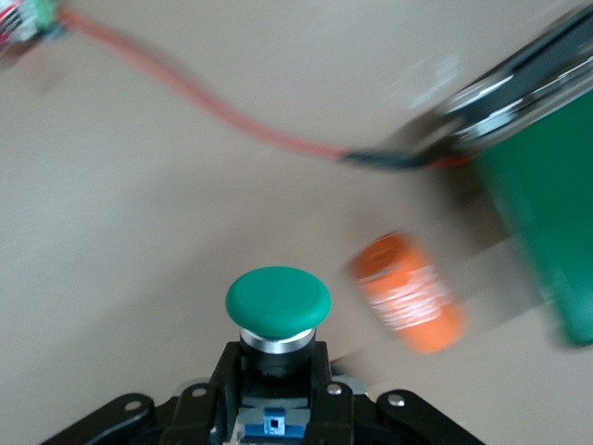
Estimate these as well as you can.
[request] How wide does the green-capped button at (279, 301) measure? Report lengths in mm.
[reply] Probably around 40 millimeters.
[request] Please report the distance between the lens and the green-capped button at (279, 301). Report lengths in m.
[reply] Maybe 0.134 meters.
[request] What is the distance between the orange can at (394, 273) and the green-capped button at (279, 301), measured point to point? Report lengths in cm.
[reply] That's roughly 12.1 centimeters.
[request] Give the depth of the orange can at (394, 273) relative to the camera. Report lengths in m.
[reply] 0.234 meters.
